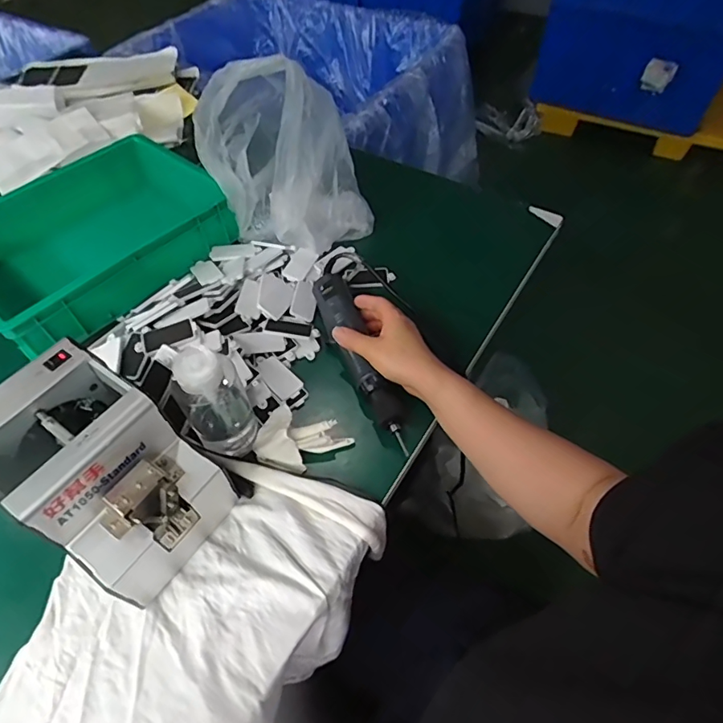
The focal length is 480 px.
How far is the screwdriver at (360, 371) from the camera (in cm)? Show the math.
Edge pixels: (319, 278), (407, 456)
Physical span across the line of sight ≈ 23.3 cm
Span in the image = √((407 - 319)² + (456 - 278)²) = 199 px
Distance from the camera = focal length × physical span / span in the image = 480 × 23.3 / 199 = 56.2 cm
